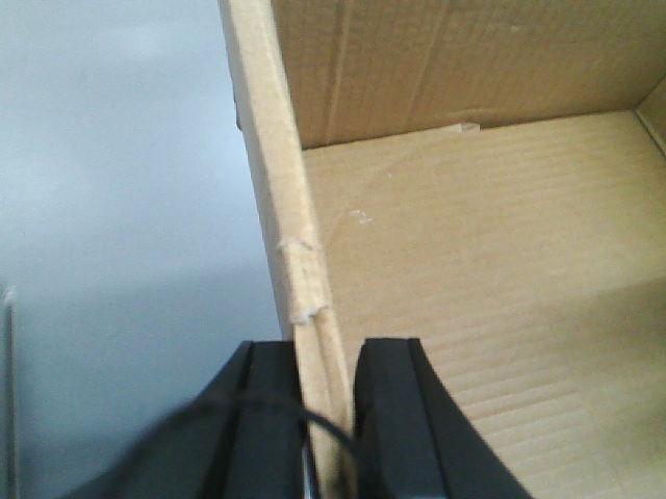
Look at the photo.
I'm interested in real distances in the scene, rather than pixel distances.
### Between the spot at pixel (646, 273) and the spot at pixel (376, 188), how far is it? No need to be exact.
183 millimetres

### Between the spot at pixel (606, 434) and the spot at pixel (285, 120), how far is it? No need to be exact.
279 millimetres

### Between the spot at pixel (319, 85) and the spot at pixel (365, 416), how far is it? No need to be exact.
237 millimetres

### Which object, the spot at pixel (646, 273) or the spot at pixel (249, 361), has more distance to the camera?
the spot at pixel (646, 273)

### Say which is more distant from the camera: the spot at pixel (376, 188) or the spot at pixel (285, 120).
the spot at pixel (376, 188)

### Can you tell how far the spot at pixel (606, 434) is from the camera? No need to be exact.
287 millimetres

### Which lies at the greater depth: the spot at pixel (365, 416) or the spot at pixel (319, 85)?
the spot at pixel (319, 85)

